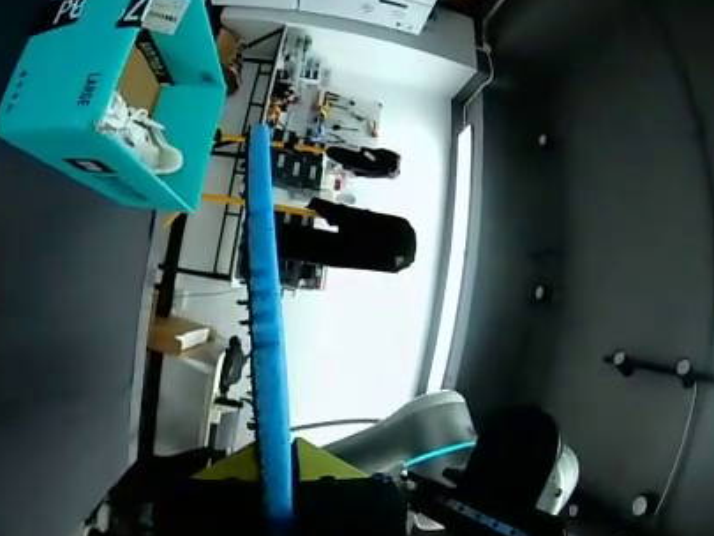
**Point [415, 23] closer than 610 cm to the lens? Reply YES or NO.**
YES

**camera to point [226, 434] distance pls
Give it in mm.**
2736 mm from the camera.

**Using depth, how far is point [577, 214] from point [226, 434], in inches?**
Around 136 in.

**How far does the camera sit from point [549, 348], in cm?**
Estimated at 277 cm.

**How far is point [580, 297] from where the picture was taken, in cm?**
It's 253 cm away.

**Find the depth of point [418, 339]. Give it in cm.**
344 cm, roughly.

